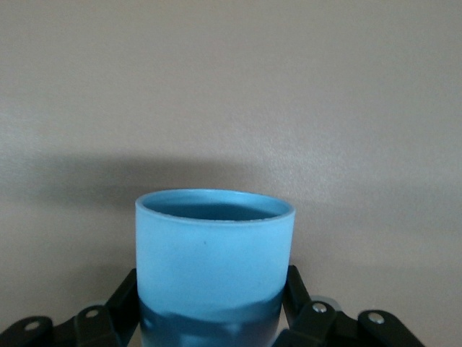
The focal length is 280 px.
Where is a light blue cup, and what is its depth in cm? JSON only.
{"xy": [214, 247], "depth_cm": 10.2}
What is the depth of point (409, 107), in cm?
18.2
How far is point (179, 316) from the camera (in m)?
0.108
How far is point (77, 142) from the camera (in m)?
0.174
